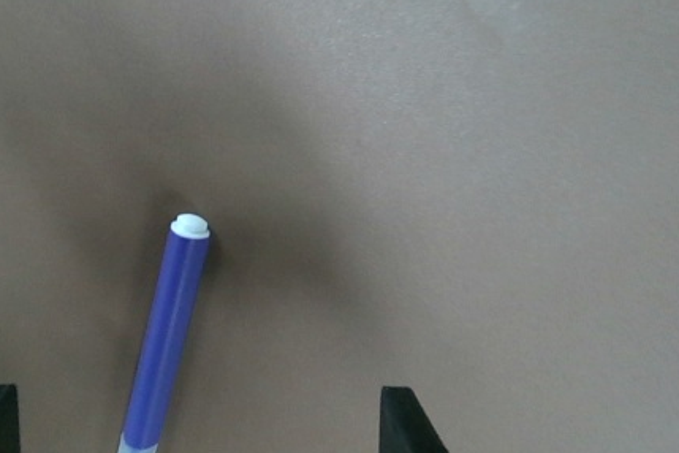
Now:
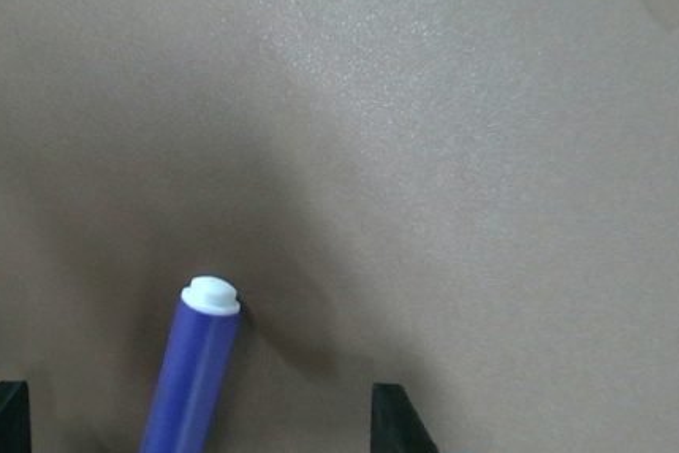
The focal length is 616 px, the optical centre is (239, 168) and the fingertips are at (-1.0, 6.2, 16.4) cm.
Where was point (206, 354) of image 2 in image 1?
[186, 270]
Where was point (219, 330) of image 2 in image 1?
[195, 251]
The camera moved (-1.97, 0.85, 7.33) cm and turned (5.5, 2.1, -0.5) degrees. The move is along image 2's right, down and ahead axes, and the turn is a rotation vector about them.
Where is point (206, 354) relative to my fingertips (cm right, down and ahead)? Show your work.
Match in image 1: (186, 270)
Lens distortion: small
With the camera's turn undone = (186, 270) rotated by (-5.5, -2.1, 0.5) degrees = (161, 332)
Shift in x = 161 − 206 = -45 px
Pixels from centre = 161 − 239 = -78 px
Depth = (focal length × move right − pixels from centre × move ahead) / shift = (616 × (-1.97) − (-78) × 7.33) / (-45) = (-1213.52 − (-571.74)) / (-45) = -641.78 / (-45) = 14.3 cm
Right of the camera = (x − centre x) × depth / focal length = (206 − 239) × 14.3 / 616 = -0.8 cm
Down from the camera = (y − centre y) × depth / focal length = (354 − 168) × 14.3 / 616 = 4.3 cm
Offset = (right, down, depth) − fingertips = (-0.8, 4.3, 14.3) − (-1.0, 6.2, 16.4) = (0.2, -1.9, -2.1) cm
Is that point where the fingertips would close? no
